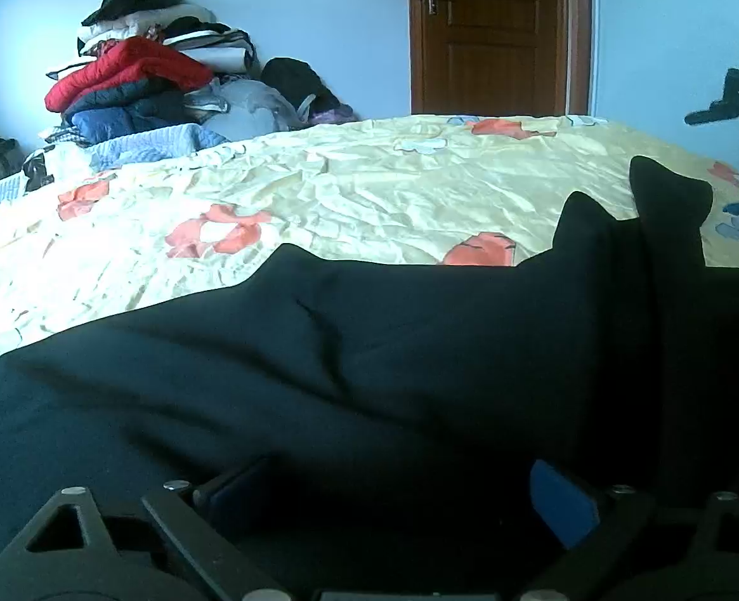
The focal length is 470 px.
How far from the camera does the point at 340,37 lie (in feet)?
7.201

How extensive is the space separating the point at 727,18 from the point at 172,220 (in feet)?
3.696

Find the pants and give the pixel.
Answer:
[665, 200]

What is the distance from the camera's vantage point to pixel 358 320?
21.6 cm

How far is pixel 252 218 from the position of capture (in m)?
0.387

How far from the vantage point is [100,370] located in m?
0.193

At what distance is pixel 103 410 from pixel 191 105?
1.938 m

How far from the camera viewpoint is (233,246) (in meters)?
0.345

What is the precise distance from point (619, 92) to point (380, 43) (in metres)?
1.422

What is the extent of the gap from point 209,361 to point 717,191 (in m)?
0.506

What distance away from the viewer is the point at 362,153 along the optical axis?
54.1 centimetres

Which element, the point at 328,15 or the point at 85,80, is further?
the point at 328,15

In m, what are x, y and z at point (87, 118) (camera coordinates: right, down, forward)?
(-1.092, -0.724, 1.502)

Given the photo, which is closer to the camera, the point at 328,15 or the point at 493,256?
the point at 493,256

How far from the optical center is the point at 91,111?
1.511 meters

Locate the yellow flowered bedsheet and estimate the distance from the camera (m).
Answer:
(349, 181), 0.445 m

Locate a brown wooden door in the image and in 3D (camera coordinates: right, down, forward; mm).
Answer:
(490,16), at (600, -1539, 2150)

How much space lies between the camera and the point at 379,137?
0.603m

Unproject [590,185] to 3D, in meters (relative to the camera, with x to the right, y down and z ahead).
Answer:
(0.207, -0.114, 0.409)

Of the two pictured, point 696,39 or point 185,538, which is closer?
point 185,538
